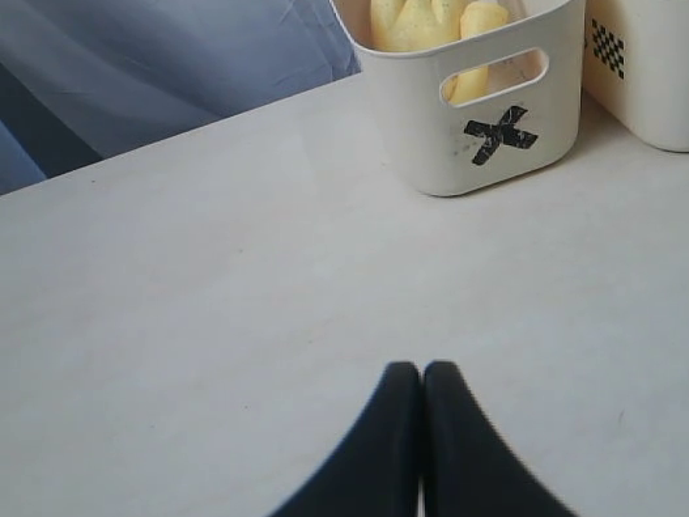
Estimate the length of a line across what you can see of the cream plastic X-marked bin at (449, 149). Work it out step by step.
True span ≈ 16.3 cm
Edges: (362, 73), (581, 73)
Span in pixels = 581 - 362 = 219 px
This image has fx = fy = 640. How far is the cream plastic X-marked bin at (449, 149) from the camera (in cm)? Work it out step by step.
Depth = focal length × true span / span in pixels = 640 × 16.3 / 219 = 47.6 cm
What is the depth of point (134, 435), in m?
0.434
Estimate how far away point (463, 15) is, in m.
0.564
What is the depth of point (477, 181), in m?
0.519
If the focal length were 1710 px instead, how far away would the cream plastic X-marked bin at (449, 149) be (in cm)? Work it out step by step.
Depth = focal length × true span / span in pixels = 1710 × 16.3 / 219 = 127.3 cm
